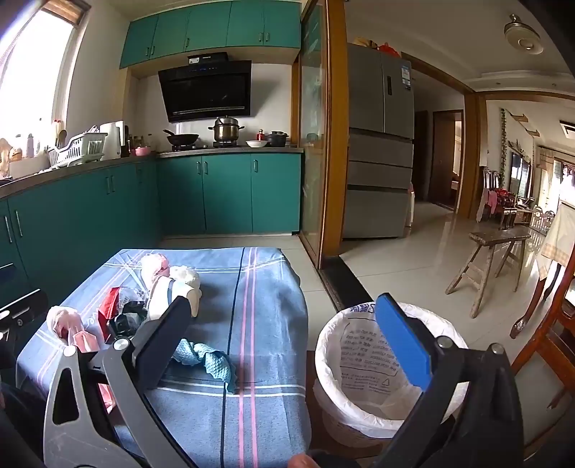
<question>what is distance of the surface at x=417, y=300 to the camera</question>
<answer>about 1.10 meters</answer>
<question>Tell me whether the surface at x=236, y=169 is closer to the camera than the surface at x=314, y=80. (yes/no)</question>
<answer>no</answer>
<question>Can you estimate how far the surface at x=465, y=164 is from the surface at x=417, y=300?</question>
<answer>about 3.45 meters</answer>
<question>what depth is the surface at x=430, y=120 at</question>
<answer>about 3.43 meters</answer>
